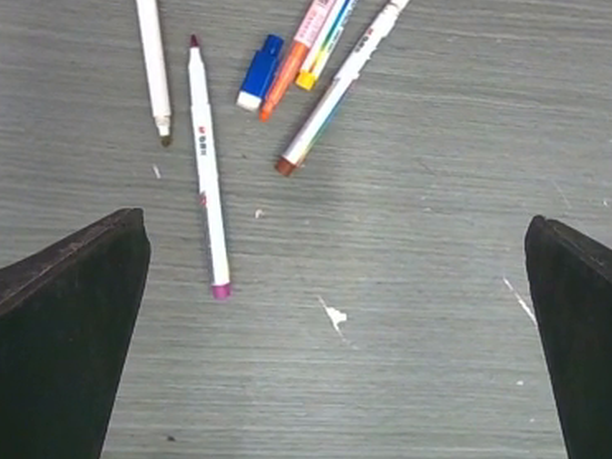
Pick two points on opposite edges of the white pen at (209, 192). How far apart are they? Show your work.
Physical span: about 13.5 cm
Edge pixels: (191, 37), (222, 299)
Apparent span = sqrt((222 - 191)^2 + (299 - 37)^2) = 264 px
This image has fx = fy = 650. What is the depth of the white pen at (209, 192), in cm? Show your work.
Depth = focal length * physical span / apparent span = 650 * 13.5 / 264 = 33.2 cm
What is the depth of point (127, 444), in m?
0.334
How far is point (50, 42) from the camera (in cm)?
32.5
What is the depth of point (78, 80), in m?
0.327
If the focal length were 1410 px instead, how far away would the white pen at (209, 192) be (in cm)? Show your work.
Depth = focal length * physical span / apparent span = 1410 * 13.5 / 264 = 72.1 cm
